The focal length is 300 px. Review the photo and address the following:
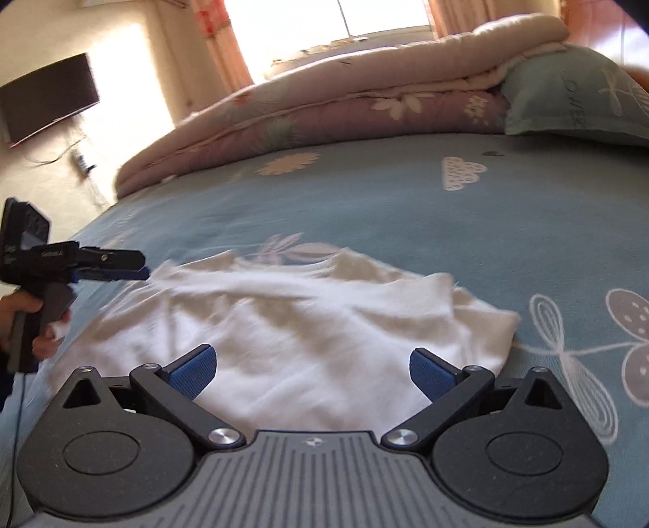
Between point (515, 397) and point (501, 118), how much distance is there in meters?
0.649

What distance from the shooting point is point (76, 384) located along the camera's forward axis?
64mm

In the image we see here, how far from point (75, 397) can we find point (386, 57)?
780 mm

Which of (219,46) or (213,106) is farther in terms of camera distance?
(219,46)

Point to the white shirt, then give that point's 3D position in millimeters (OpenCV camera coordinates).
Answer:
(284, 325), at (-23, 35, 231)

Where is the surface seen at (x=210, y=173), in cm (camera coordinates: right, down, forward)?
(-31.4, -31.9, 83.9)

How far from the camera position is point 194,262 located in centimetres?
37.4

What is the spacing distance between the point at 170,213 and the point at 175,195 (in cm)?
16.2

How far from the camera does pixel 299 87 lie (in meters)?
0.670

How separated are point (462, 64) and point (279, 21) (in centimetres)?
220.1

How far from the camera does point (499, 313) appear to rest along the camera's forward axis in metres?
0.174

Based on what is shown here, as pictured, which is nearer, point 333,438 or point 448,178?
point 333,438

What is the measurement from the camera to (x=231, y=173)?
75.0 cm

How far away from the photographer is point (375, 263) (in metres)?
0.263

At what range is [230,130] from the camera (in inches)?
32.88

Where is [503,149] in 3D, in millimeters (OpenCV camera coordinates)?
(334, -229, 421)

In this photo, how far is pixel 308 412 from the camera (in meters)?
0.159

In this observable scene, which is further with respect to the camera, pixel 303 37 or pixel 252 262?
pixel 303 37
